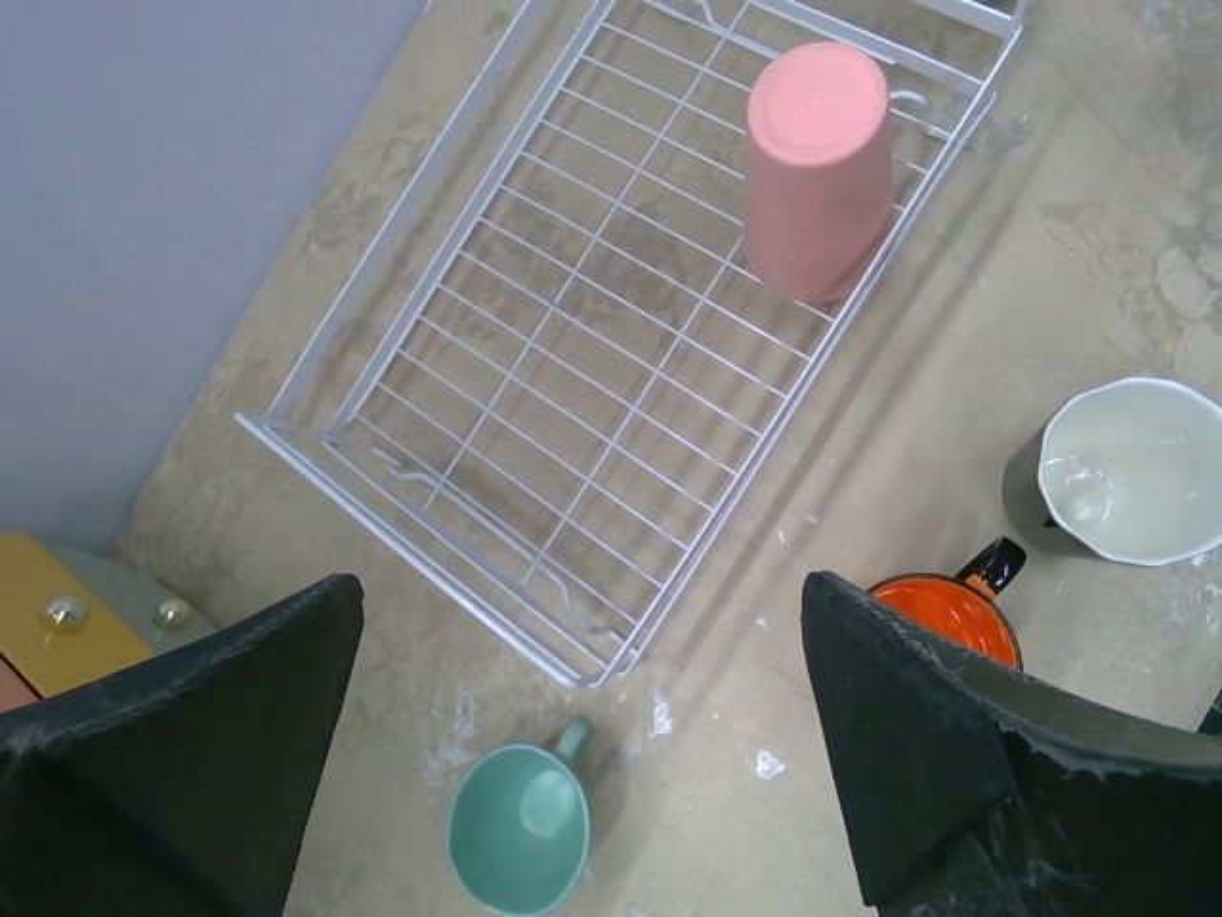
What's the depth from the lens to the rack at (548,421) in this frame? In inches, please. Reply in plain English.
The z-distance from the camera to the rack at (548,421) is 20.4 in.
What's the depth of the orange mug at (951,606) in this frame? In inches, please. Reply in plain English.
The z-distance from the camera to the orange mug at (951,606) is 14.4 in.
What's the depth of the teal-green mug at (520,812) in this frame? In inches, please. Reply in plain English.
The z-distance from the camera to the teal-green mug at (520,812) is 18.7 in.
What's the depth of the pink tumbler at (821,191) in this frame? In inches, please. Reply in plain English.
The z-distance from the camera to the pink tumbler at (821,191) is 13.2 in.
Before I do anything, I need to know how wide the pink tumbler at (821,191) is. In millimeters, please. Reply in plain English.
The pink tumbler at (821,191) measures 68 mm across.
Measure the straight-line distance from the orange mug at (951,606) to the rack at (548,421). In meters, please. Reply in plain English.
Straight-line distance, the orange mug at (951,606) to the rack at (548,421): 0.282 m.
